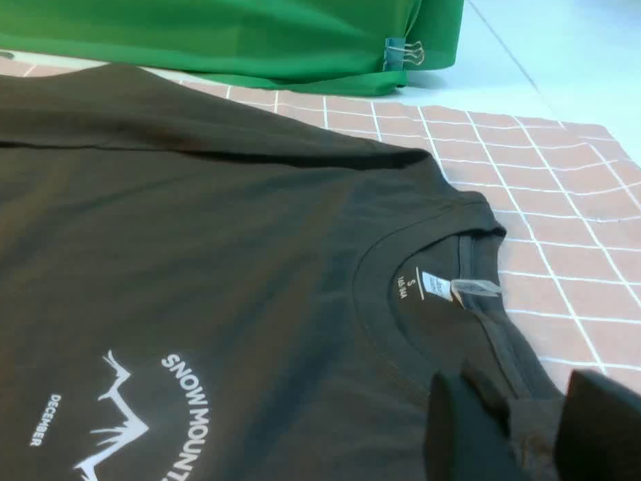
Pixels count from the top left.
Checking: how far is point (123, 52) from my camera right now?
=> Somewhere near 611 mm.
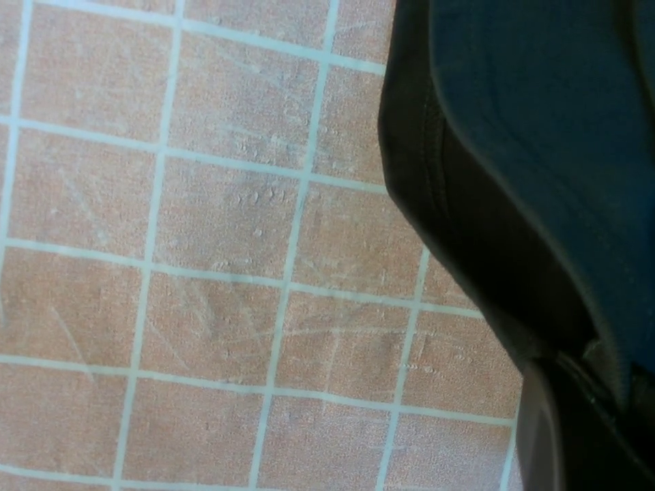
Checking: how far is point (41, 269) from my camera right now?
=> Somewhere near 211 mm.
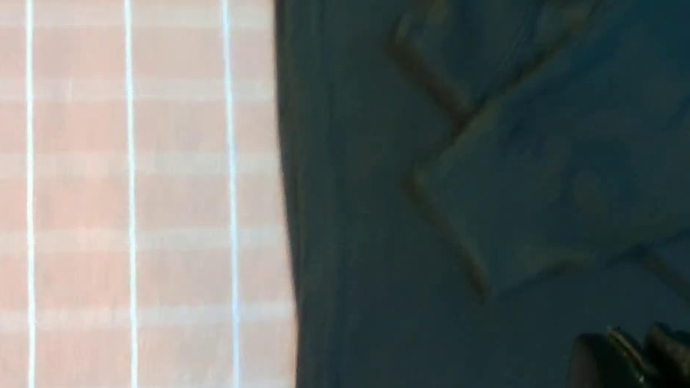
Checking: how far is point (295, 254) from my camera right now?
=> Somewhere near 340 mm.
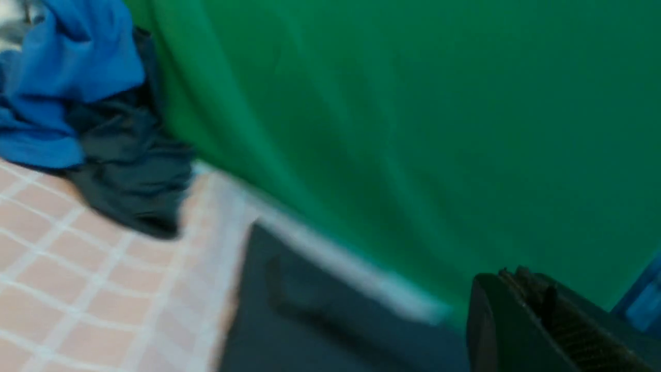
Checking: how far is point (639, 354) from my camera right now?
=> Somewhere near 85 mm.
